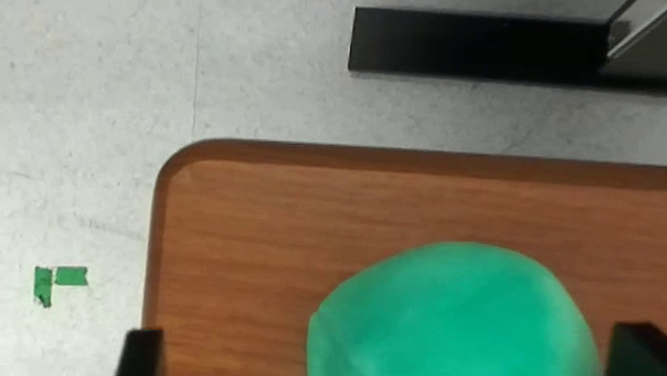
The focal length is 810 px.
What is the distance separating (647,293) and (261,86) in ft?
2.61

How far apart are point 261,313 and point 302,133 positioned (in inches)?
29.73

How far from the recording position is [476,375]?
0.16 metres

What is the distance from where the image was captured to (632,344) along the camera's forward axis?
15.6 centimetres

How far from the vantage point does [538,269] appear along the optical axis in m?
0.18

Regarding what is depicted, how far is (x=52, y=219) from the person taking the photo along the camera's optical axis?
3.258 ft

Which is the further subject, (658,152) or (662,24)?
(658,152)

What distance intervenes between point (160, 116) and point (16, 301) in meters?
0.30

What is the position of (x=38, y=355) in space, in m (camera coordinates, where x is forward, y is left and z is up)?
(0.986, 0.376, -0.212)

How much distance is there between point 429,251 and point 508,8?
83.7 cm

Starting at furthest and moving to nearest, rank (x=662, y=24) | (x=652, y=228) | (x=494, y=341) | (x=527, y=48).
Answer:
(x=527, y=48) → (x=662, y=24) → (x=652, y=228) → (x=494, y=341)

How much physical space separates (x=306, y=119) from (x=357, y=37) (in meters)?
0.11

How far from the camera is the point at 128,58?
1.00 m

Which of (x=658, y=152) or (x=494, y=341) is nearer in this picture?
(x=494, y=341)

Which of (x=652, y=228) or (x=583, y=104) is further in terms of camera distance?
(x=583, y=104)

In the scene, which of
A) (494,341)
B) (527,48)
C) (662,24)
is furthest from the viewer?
(527,48)

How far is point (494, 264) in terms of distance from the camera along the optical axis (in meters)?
0.17

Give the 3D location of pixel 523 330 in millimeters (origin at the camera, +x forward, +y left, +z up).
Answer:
(162, -37, -28)

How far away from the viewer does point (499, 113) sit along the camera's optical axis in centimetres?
96.1

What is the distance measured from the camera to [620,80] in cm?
92.7

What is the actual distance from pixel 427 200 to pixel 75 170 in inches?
33.18

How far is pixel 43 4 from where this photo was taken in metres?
1.01

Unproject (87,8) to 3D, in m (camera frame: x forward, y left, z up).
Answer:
(1.004, 0.305, 0.222)
